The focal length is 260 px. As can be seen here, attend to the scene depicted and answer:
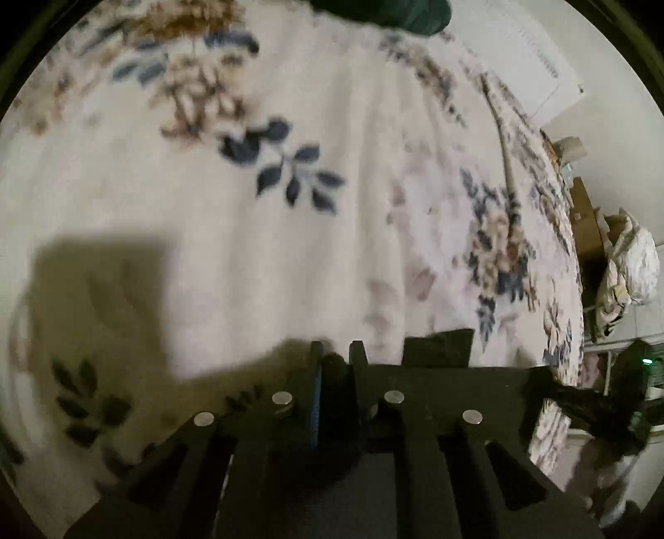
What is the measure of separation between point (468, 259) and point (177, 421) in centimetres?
23.2

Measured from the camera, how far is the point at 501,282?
0.717ft

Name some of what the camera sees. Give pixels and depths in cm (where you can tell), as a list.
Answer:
- white sheet [523,62]
- floral blanket [290,231]: 12.8 cm
- dark green garment [394,16]
- small black garment [436,356]: 15.7 cm

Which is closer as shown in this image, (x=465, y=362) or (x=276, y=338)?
(x=276, y=338)

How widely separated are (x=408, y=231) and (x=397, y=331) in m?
0.069

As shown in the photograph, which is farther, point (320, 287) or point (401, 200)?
point (401, 200)

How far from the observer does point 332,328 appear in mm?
129

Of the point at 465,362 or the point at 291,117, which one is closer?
the point at 291,117

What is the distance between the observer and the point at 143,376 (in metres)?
0.083

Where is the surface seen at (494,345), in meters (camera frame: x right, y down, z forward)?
(0.149, 0.060, 0.194)

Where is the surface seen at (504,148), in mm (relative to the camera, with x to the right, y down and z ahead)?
(303, -234, 328)

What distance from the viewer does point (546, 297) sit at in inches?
11.14

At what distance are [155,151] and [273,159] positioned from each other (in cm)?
6.9

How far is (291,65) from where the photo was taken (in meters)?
0.149

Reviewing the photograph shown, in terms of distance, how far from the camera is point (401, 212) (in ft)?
0.548

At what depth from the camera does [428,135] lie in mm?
209

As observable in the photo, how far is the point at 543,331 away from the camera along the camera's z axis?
26.1 cm

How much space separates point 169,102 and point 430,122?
9.66 inches
